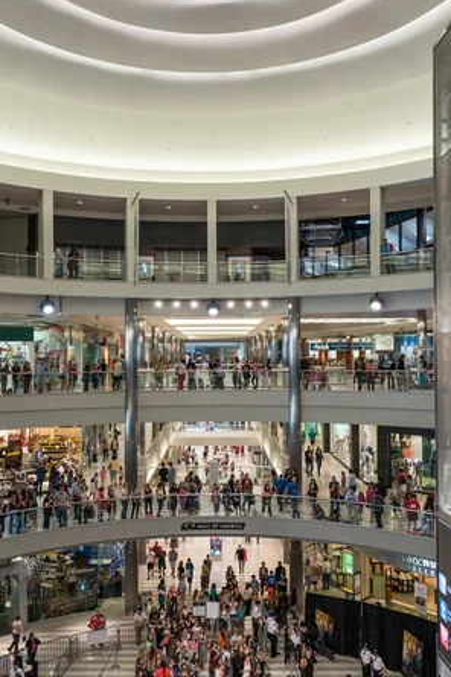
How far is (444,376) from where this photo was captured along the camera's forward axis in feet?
32.1

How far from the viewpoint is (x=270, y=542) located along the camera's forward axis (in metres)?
26.4

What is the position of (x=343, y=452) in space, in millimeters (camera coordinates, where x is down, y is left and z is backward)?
(5189, -5381, -29203)

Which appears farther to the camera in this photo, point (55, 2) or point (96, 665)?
point (96, 665)

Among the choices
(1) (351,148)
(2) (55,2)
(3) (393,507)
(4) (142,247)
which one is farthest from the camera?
(4) (142,247)

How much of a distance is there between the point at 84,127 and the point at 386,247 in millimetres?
10480

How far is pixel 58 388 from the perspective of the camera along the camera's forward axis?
19341 millimetres

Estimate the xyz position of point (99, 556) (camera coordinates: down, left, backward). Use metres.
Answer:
(7.22, 4.19, -21.19)

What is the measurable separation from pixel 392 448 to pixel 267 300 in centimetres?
774

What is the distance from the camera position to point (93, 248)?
2390 cm

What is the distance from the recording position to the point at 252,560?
24233 millimetres

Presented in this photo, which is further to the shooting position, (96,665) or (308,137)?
(308,137)

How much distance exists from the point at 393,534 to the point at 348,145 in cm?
1196

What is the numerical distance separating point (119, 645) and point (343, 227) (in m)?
16.1

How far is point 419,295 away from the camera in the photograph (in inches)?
763

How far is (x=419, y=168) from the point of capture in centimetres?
1847

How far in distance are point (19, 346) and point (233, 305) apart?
7.90m

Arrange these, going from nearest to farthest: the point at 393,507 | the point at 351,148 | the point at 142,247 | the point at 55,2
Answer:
1. the point at 55,2
2. the point at 393,507
3. the point at 351,148
4. the point at 142,247

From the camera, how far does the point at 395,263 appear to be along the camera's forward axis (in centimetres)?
1922

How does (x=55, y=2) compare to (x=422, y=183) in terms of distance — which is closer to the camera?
(x=55, y=2)

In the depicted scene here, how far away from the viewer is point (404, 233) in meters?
23.8

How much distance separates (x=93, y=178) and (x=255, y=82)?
5.87m

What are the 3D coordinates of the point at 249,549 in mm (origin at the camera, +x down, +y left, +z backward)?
(8377, -924, -25468)
